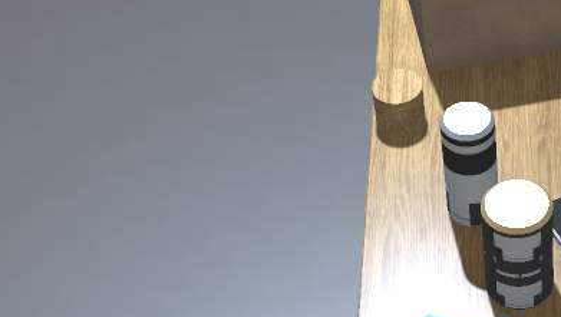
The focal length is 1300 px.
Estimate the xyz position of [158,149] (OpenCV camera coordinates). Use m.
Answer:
(-0.228, -0.016, 2.481)

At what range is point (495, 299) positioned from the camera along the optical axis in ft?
4.07

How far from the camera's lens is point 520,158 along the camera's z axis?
1372mm

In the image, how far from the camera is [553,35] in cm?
145.9

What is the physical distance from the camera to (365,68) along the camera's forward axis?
2550 millimetres

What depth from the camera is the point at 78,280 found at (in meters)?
2.29

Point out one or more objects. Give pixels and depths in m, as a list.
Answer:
- can (518,244): 1.162 m
- cylinder (398,102): 1.388 m

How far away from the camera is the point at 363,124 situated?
2.44 metres

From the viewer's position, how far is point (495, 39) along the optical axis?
1.46 metres

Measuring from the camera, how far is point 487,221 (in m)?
1.17
